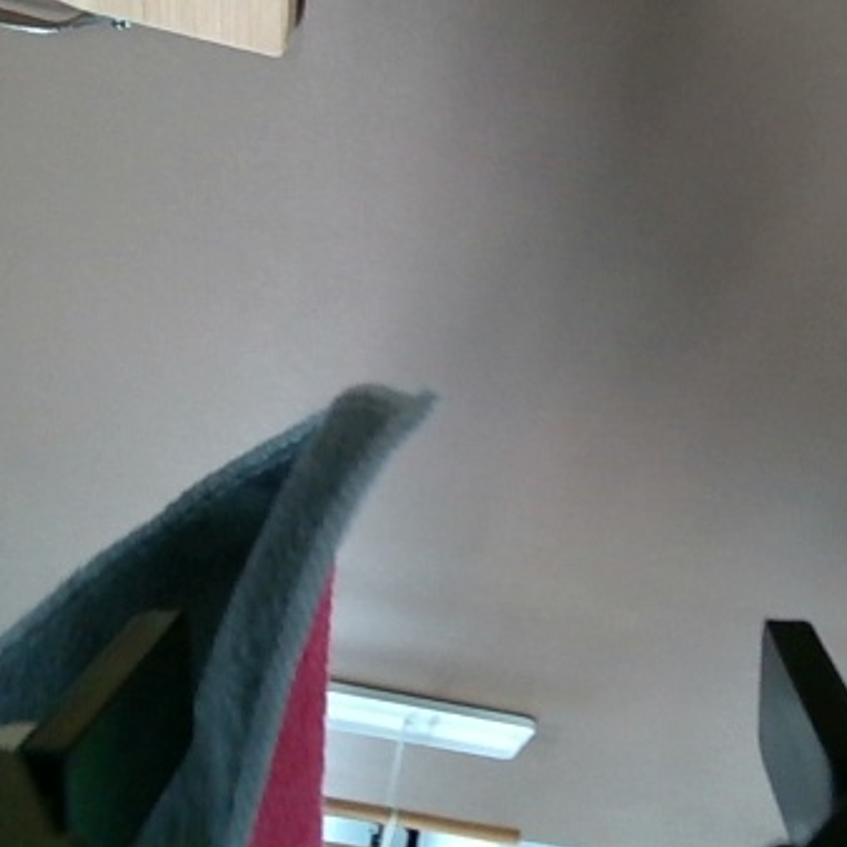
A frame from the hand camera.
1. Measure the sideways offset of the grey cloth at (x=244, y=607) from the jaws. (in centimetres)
My estimate is 4.0 cm to the left.
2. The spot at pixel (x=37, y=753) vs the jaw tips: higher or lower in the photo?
In the photo, the spot at pixel (x=37, y=753) appears lower than the jaw tips.
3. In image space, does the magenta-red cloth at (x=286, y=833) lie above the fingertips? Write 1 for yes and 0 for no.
0.
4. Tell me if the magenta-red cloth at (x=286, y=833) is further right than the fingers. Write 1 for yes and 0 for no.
0
